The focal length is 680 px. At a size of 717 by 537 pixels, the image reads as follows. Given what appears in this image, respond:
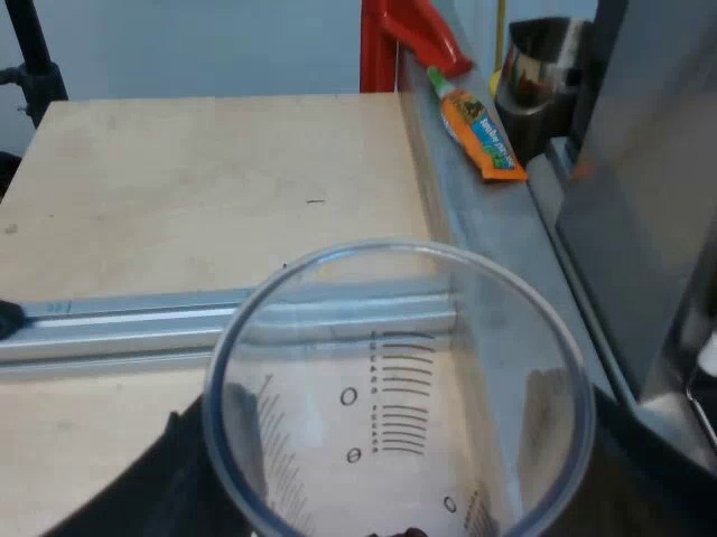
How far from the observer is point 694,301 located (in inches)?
9.87

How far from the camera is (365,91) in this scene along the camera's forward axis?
572 mm

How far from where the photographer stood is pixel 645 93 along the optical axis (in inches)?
10.67

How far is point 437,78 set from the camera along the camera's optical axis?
452 millimetres

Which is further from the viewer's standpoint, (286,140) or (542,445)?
(286,140)

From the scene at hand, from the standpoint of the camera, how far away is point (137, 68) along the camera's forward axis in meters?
1.068

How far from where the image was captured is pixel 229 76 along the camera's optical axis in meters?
1.086

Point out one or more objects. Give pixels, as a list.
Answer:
- upright measuring glass (398, 392)

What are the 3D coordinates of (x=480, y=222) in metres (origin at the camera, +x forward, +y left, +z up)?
(0.362, -0.060, 0.034)

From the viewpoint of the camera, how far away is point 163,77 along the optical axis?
1081mm

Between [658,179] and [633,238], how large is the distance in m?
0.030

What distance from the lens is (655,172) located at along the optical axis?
0.864ft

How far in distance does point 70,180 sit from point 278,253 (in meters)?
0.164

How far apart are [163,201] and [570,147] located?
10.22 inches

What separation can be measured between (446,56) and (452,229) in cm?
16.9

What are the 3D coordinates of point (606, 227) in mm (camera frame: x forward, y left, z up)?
(306, -107, 26)

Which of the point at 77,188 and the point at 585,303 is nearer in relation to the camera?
the point at 585,303

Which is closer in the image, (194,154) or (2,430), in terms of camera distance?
(2,430)
